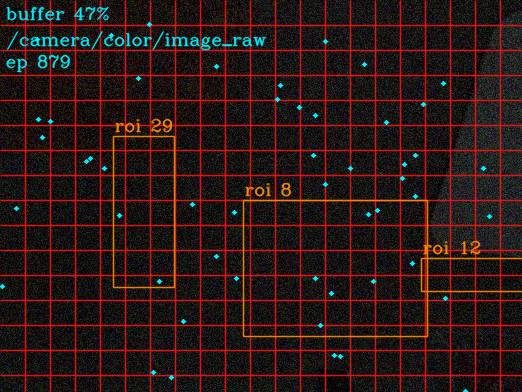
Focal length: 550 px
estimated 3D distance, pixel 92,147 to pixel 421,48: 35 cm.
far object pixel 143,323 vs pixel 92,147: Pixel 143,323.
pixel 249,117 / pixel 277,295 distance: 22 cm.
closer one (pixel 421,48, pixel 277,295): Pixel 421,48.
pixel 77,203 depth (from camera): 60 cm.
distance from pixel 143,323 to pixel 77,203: 17 cm.
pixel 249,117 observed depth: 58 cm.
